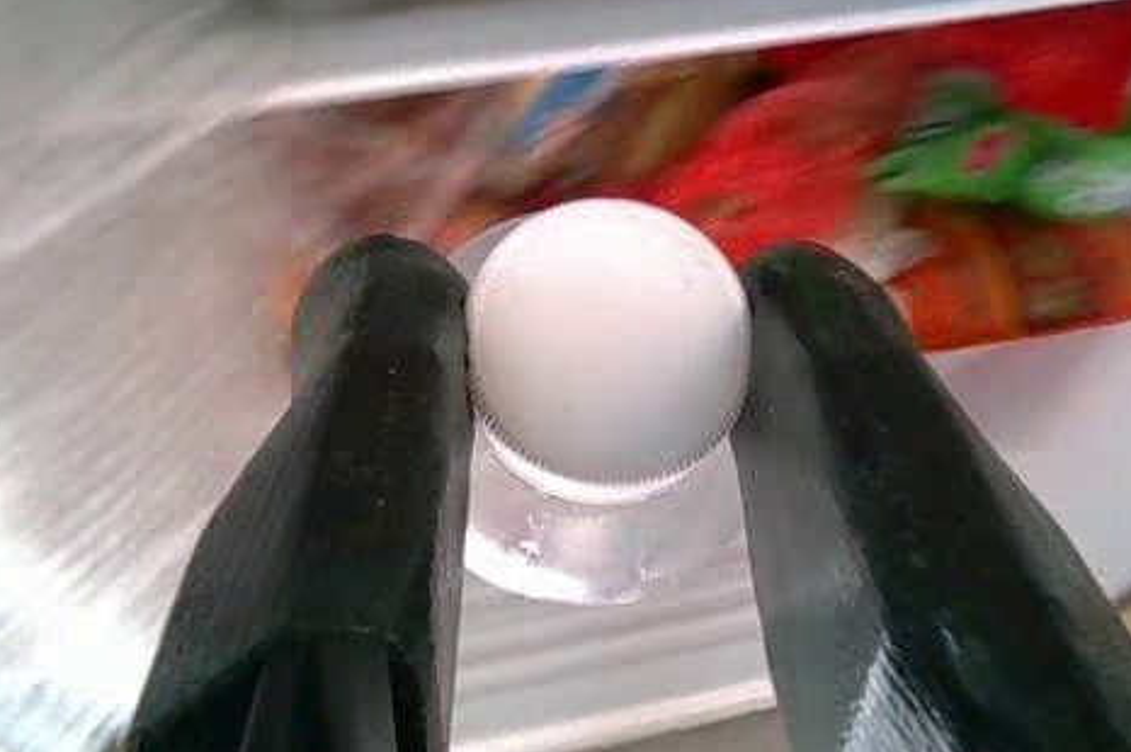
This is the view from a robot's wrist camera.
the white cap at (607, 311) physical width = 1.0 inches
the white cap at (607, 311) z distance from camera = 3.7 inches
